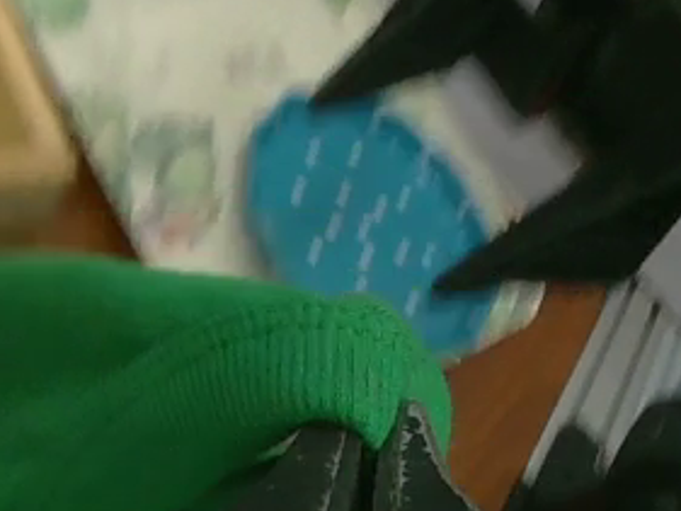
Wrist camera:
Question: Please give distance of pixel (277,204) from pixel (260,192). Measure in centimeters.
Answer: The real-world distance between pixel (277,204) and pixel (260,192) is approximately 1.3cm.

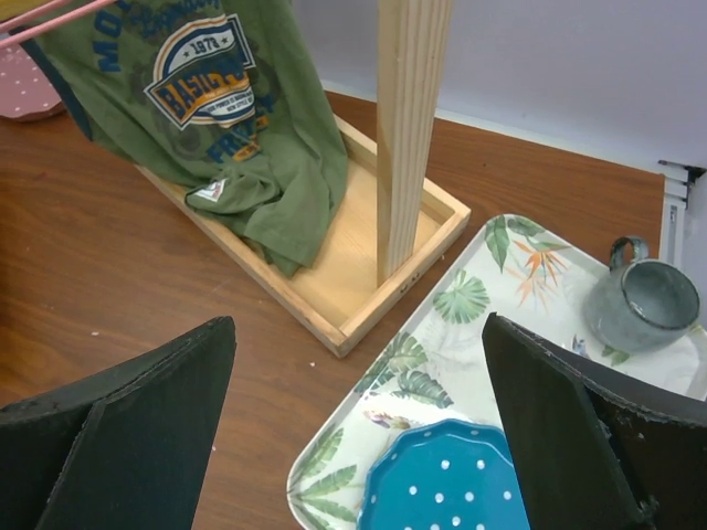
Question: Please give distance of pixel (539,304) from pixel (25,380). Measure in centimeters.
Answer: The real-world distance between pixel (539,304) and pixel (25,380) is approximately 62.6cm.

